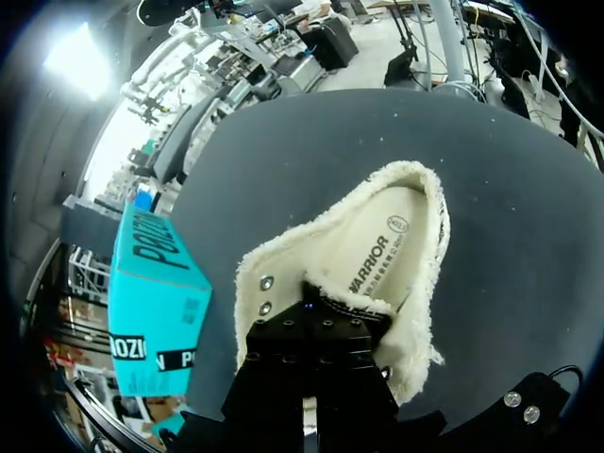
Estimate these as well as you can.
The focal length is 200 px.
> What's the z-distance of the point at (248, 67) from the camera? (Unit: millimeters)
Looks like 2364 mm.
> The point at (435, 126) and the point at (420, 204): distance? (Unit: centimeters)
The distance is about 11.7 cm.
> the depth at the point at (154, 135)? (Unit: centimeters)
It's 270.5 cm away.
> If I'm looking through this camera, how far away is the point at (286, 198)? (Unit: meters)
0.244 m or so.
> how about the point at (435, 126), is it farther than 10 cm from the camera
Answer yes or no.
Yes
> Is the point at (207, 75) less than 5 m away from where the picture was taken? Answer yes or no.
Yes
